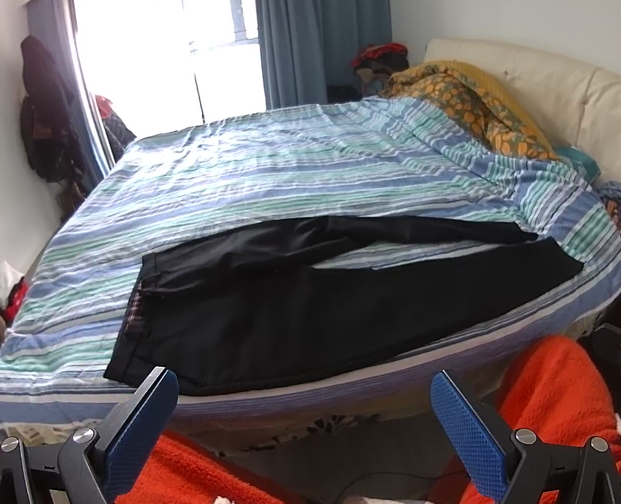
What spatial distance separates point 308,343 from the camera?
41.7 cm

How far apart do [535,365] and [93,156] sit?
9.975 feet

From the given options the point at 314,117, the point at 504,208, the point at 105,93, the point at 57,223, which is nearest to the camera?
the point at 504,208

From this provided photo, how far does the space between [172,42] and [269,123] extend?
6.451 ft

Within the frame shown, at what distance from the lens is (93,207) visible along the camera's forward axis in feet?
2.91

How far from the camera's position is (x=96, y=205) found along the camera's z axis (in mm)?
896

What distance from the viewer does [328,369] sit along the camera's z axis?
15.18 inches

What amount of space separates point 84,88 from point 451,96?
115.44 inches

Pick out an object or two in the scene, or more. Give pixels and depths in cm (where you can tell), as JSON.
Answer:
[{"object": "cream headboard", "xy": [603, 100]}, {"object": "orange patterned quilt", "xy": [470, 100], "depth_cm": 109.0}]

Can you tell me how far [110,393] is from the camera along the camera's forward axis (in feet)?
1.14

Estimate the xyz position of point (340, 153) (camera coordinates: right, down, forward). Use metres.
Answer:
(0.109, -0.365, 1.090)

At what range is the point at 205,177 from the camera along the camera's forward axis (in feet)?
3.22

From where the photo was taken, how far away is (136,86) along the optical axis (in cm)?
245.0

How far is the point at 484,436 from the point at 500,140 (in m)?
1.14

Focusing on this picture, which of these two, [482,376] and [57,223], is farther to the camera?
[57,223]

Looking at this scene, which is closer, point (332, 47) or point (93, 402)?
point (93, 402)

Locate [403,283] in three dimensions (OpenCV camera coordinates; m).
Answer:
(0.158, 0.051, 0.503)

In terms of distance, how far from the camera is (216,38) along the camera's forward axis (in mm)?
2368
